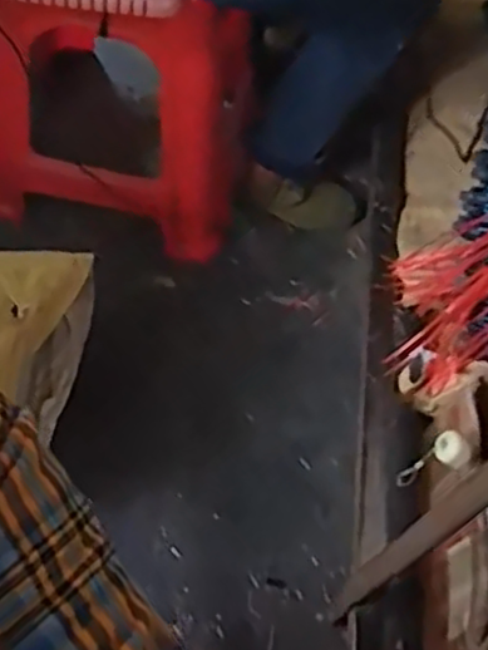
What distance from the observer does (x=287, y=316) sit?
4.255ft

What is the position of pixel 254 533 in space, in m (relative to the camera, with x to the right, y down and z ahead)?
(0.011, 0.272, 1.108)

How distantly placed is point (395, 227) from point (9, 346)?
601mm

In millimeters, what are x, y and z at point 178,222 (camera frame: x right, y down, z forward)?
(-96, -152, 1184)

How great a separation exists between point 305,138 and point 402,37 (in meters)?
0.252

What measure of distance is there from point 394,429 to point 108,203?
1.674 feet

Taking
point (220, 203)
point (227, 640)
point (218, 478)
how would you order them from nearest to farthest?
point (227, 640) → point (218, 478) → point (220, 203)

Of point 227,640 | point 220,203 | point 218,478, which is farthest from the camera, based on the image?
point 220,203

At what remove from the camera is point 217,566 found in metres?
1.075

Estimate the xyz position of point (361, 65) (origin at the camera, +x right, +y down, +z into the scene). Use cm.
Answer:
(15.7, -34.5, 106.6)

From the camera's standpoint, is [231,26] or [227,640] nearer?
[227,640]

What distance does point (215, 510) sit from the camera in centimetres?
111.2

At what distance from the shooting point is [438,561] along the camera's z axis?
106.1 centimetres

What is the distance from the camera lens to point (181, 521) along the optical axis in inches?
43.03

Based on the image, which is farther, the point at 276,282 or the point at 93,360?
the point at 276,282

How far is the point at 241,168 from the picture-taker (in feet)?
4.186

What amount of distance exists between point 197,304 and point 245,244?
15.3cm

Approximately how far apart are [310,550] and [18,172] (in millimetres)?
666

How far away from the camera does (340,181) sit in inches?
54.61

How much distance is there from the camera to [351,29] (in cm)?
99.2

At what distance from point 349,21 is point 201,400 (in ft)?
1.788

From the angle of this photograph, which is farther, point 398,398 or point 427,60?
point 427,60

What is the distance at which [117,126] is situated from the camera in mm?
1479
